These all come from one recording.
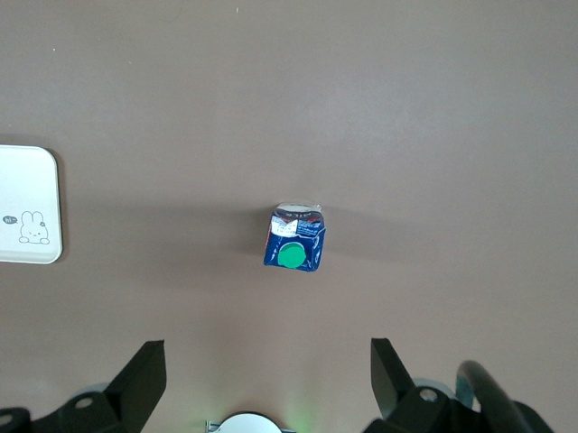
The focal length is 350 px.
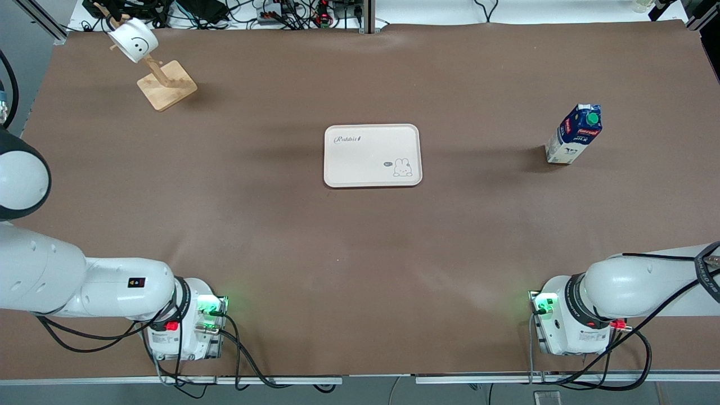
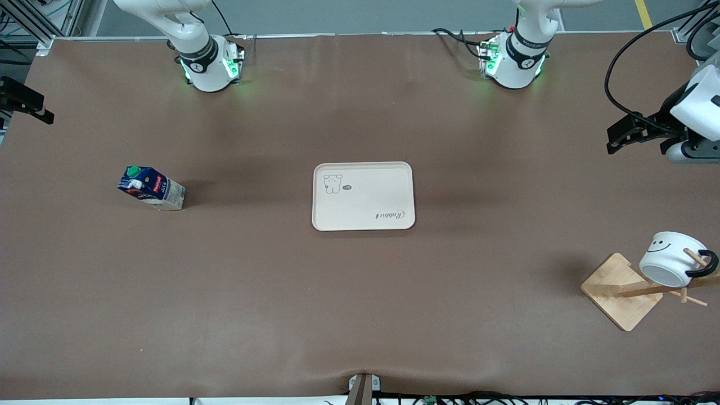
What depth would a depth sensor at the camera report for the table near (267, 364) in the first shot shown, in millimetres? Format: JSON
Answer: {"result_mm": 685}
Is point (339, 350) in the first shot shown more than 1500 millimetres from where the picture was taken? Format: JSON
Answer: {"result": false}
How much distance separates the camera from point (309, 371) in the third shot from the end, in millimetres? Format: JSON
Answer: {"result_mm": 682}
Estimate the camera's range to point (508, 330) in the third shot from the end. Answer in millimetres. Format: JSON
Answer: {"result_mm": 644}
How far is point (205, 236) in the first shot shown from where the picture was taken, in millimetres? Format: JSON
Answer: {"result_mm": 644}
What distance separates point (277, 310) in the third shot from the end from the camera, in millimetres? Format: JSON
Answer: {"result_mm": 663}
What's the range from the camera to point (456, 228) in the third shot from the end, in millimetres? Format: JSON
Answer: {"result_mm": 615}
